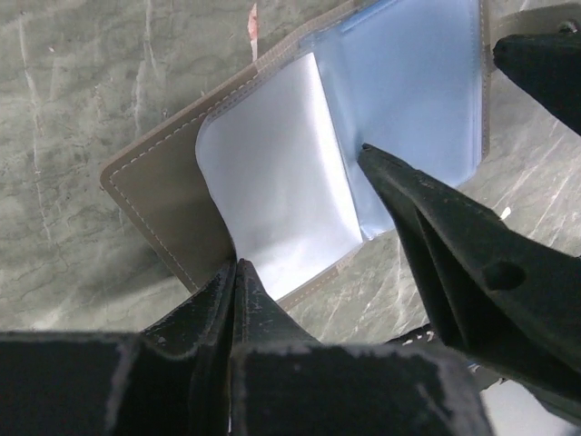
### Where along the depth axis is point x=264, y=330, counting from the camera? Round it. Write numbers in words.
Eight centimetres.

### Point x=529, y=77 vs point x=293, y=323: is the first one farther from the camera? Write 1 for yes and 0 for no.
1

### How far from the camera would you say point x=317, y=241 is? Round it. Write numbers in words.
Seventeen centimetres.

